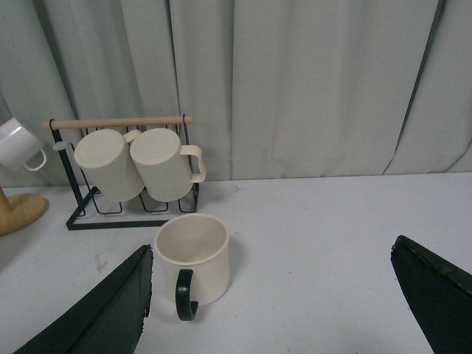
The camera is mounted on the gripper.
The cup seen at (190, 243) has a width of 7.9 centimeters.
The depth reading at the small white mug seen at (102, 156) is 42.5 centimeters.
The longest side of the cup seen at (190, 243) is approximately 11.8 centimeters.
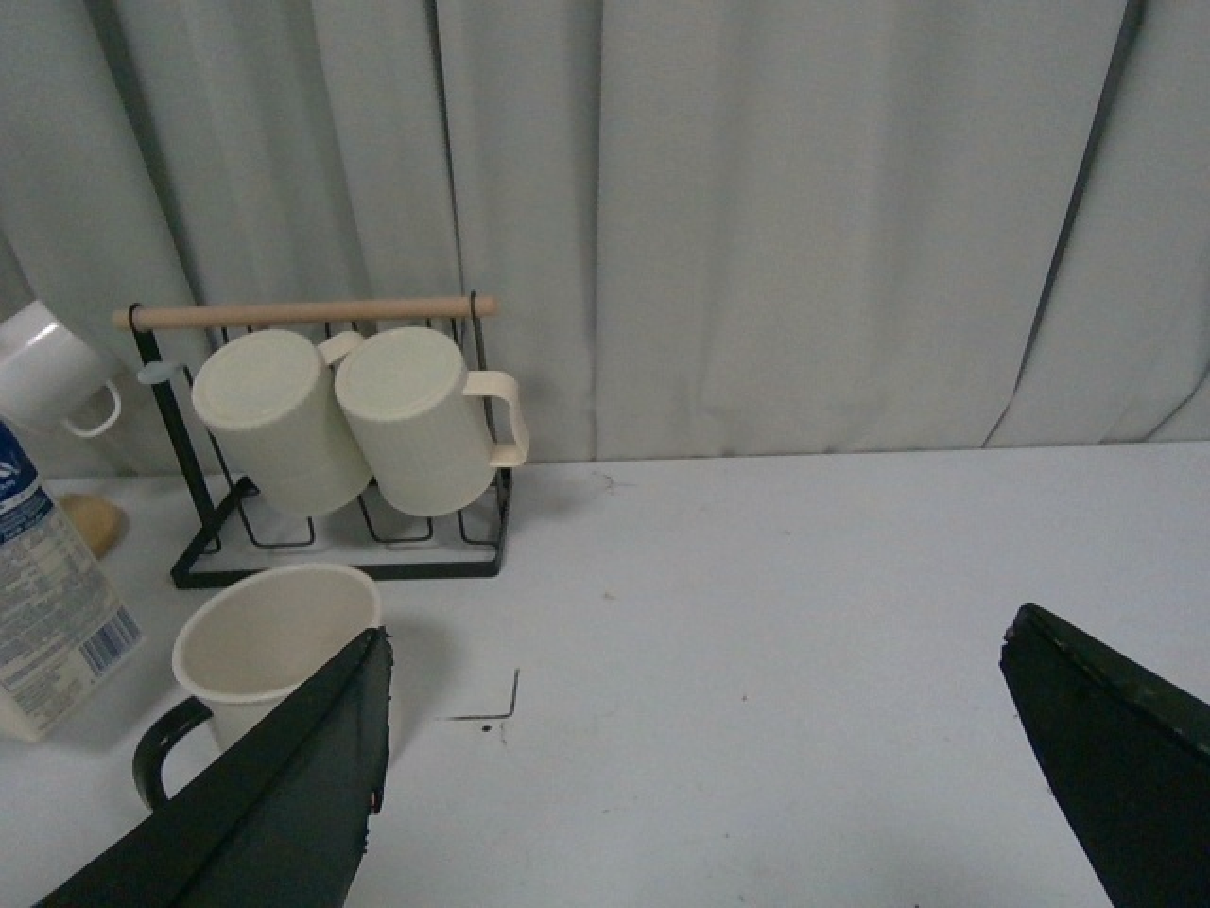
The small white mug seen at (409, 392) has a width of 9.7 centimeters.
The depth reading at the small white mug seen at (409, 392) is 42.5 centimeters.
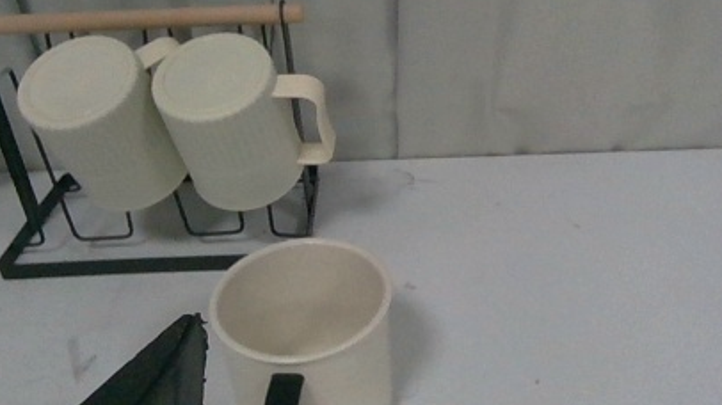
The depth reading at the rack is 48.6 centimeters.
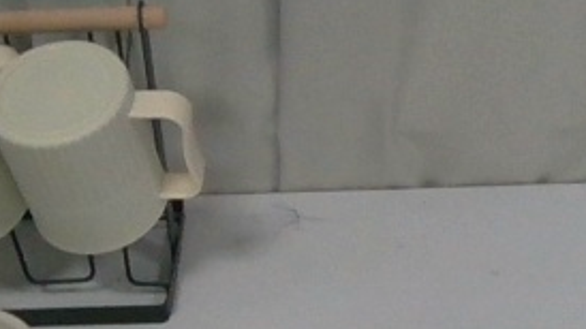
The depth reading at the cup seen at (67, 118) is 42.5 centimeters.
